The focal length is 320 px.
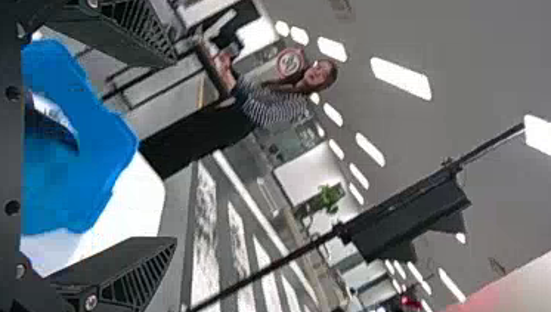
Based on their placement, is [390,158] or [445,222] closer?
[445,222]

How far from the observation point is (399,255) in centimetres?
190.3

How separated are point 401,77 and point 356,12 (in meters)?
1.003

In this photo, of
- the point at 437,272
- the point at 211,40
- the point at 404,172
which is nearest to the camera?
the point at 211,40

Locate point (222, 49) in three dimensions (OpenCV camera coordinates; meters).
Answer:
(-0.395, -0.796, 2.396)

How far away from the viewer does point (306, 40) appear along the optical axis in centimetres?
602.7

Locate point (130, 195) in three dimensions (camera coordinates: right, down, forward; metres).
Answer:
(-0.310, 0.085, 0.703)

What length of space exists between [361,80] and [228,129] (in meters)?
3.151

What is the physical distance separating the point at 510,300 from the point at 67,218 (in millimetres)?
2309

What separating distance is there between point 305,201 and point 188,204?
5.526 meters

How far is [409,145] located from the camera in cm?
438.9

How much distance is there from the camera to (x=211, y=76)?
1776 mm

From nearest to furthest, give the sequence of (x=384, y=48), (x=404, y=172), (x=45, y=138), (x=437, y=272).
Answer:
1. (x=45, y=138)
2. (x=384, y=48)
3. (x=404, y=172)
4. (x=437, y=272)

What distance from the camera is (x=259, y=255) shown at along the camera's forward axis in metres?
4.669

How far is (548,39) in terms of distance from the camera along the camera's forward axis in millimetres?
1824

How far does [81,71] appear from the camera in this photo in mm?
611

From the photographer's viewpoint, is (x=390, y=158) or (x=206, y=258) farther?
(x=390, y=158)

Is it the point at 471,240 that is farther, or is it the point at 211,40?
the point at 471,240

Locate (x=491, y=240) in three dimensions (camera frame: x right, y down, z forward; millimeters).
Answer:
(2499, 978, 3588)

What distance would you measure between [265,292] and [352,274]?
4942 millimetres

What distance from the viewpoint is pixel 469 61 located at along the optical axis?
2535 millimetres

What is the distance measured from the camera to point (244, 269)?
145.20 inches

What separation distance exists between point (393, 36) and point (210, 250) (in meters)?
2.897
